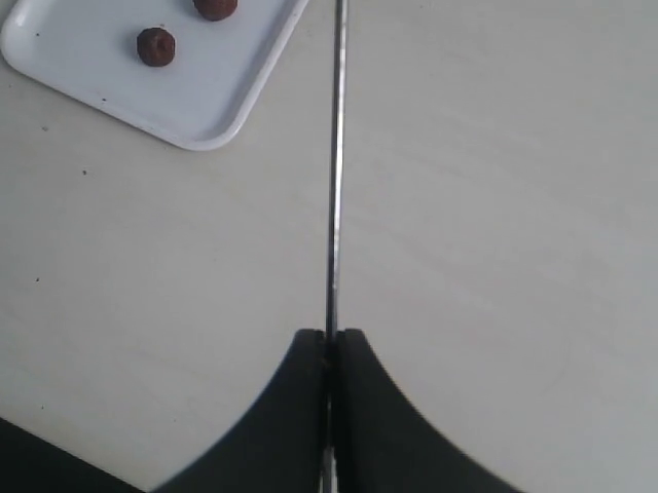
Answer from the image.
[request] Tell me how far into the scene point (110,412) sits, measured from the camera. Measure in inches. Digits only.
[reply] 12.7
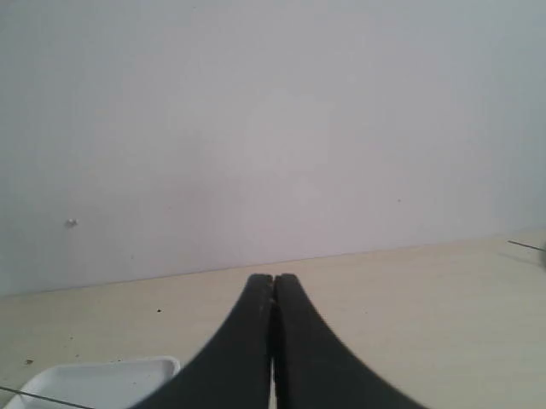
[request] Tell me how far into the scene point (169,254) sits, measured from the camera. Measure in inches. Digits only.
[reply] 28.1
